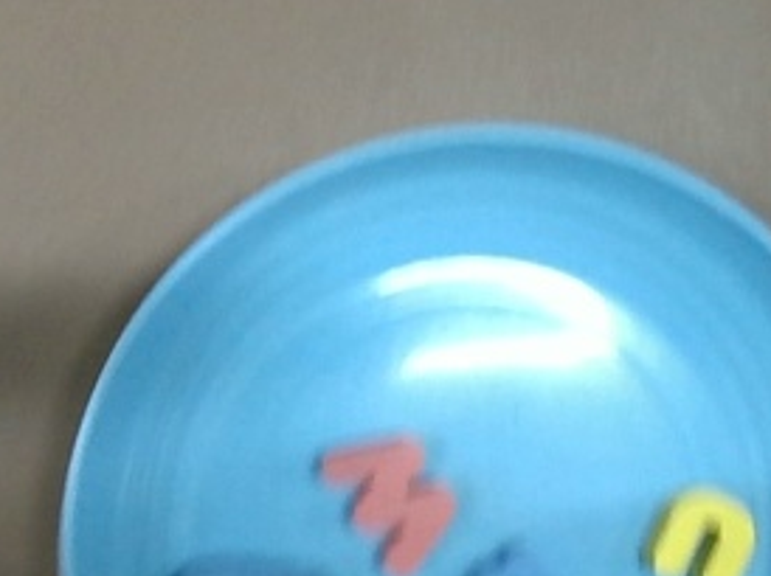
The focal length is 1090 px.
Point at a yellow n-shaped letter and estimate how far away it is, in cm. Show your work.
Position in the image: (702, 540)
Opposite edges: (660, 522), (750, 562)
Apparent span = sqrt((750 - 660)^2 + (562 - 522)^2) = 98 px
Actual span ≈ 2.5 cm
Distance from the camera = focal length * actual span / apparent span = 1090 * 2.5 / 98 = 27.8 cm
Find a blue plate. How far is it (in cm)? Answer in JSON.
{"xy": [488, 439], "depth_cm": 26.8}
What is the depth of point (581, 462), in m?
0.270
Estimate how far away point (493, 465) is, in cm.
26.9
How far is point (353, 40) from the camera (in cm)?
26.4
